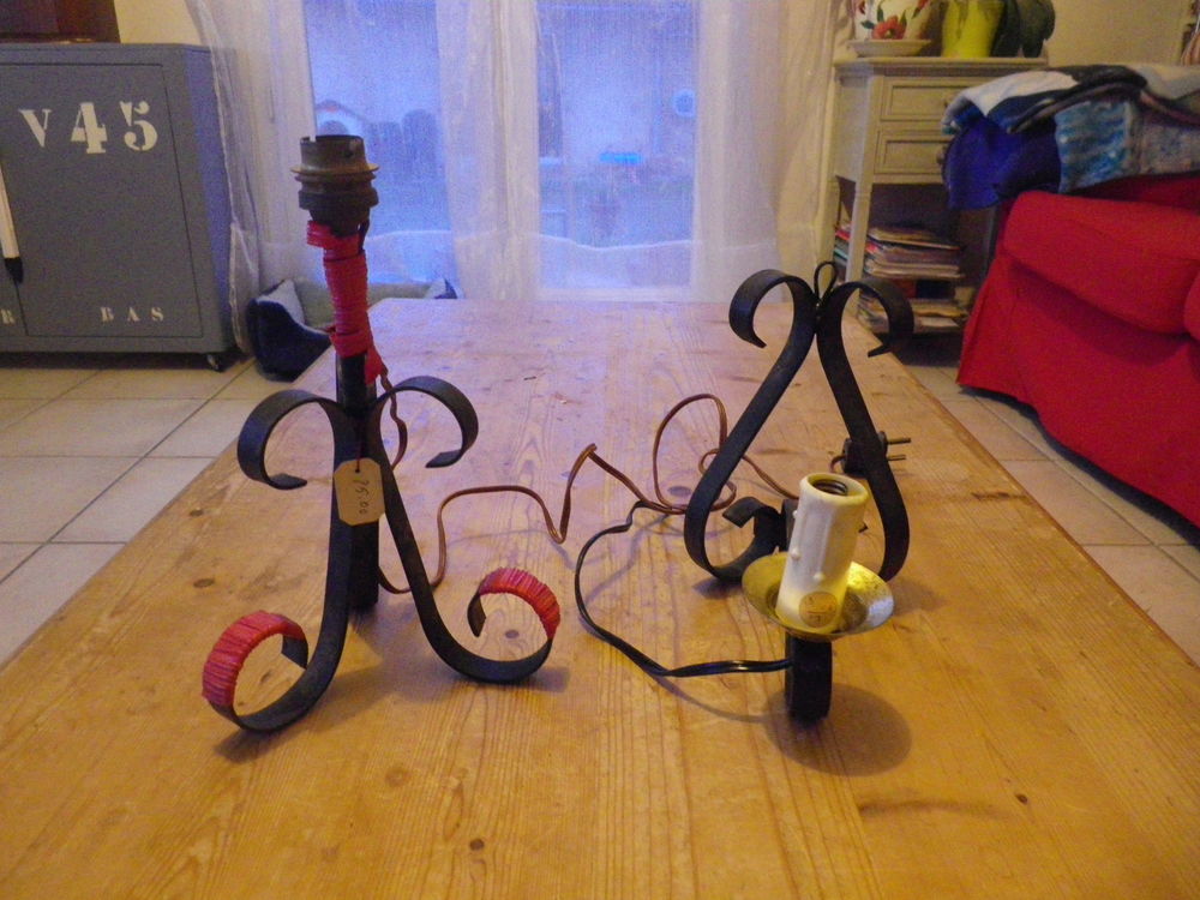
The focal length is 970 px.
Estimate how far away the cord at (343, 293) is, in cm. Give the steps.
Edge pixels: (327, 226), (367, 383)
Real span ≈ 6.9 cm
Span in the image = √((367 - 327)² + (383 - 226)²) = 162 px
Depth = focal length × real span / span in the image = 970 × 6.9 / 162 = 41.3 cm
